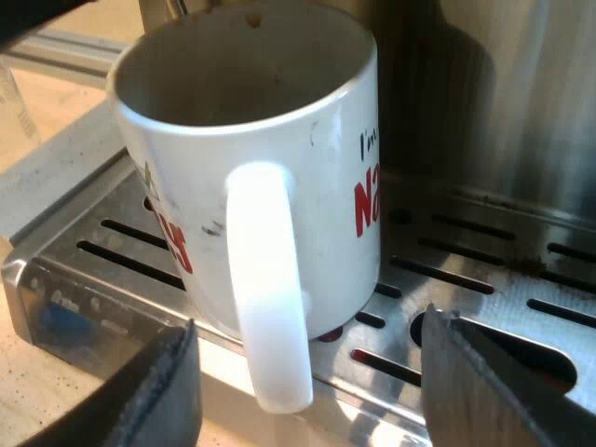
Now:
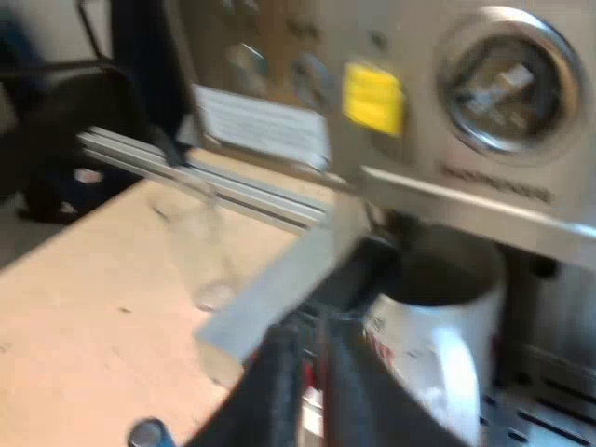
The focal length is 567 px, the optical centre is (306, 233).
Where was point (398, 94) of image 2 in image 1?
out of view
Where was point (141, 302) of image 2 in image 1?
out of view
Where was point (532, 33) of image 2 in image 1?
out of view
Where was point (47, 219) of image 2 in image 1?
out of view
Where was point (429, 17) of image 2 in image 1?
out of view
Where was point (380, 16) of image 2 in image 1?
out of view
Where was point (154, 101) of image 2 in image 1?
out of view
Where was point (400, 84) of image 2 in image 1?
out of view
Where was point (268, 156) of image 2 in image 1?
out of view
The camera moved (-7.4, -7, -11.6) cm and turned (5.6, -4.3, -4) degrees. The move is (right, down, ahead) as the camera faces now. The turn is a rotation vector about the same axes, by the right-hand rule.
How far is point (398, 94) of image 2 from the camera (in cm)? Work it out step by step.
In image 1: out of view, so can't triangulate
Depth ≈ 20.1 cm
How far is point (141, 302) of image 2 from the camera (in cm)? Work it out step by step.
In image 1: out of view, so can't triangulate
Depth ≈ 54.6 cm
